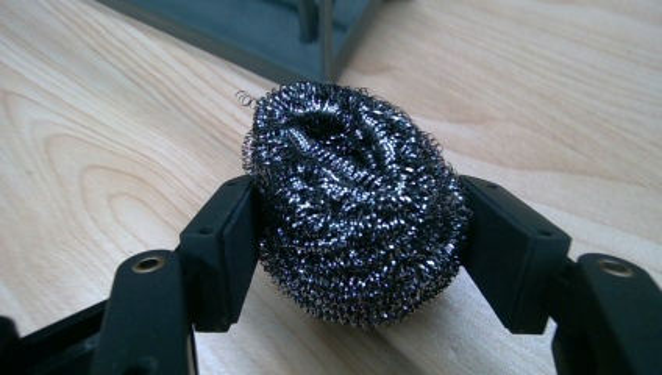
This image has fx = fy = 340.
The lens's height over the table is 12 centimeters.
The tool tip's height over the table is 2 centimeters.
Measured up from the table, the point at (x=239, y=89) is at 0 centimeters.
